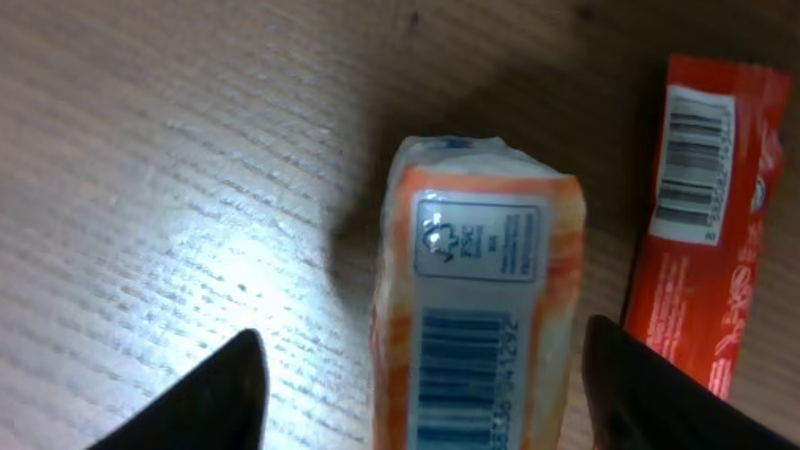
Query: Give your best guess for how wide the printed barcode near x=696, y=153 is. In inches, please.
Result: About 0.5 inches.
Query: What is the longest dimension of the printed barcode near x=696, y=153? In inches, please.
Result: Around 1.2 inches, longest side.
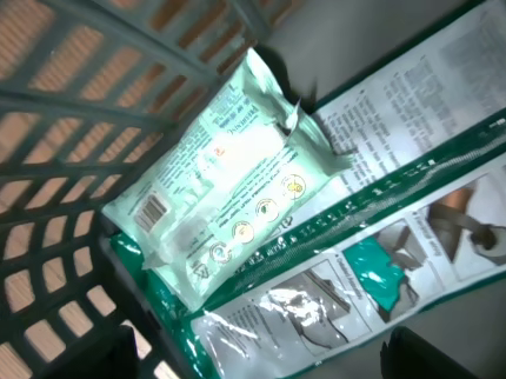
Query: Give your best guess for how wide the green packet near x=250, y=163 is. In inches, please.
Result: About 2.8 inches.
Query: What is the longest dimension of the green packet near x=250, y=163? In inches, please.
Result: Around 5.0 inches, longest side.
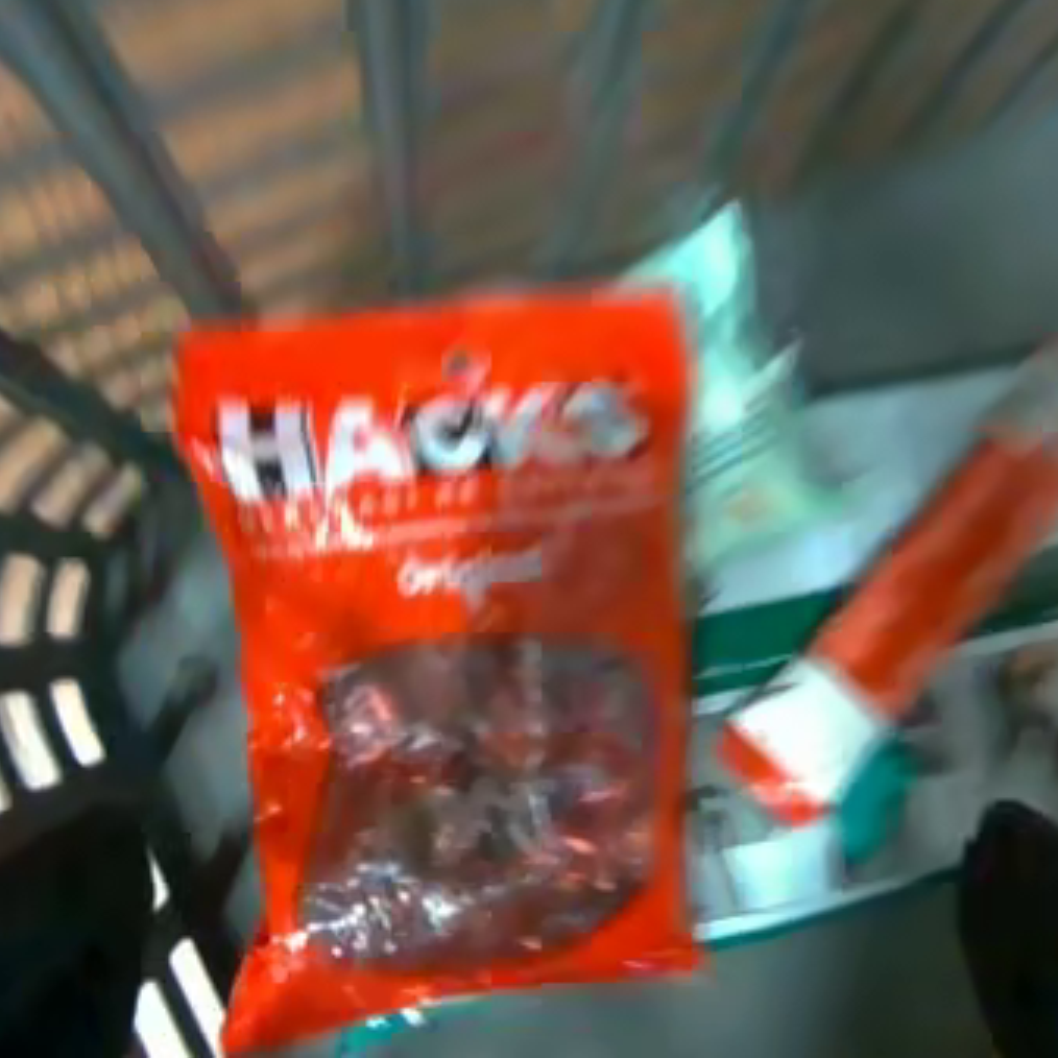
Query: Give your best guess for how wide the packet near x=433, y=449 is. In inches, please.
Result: About 3.8 inches.
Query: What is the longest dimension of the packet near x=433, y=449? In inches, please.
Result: Around 5.8 inches, longest side.
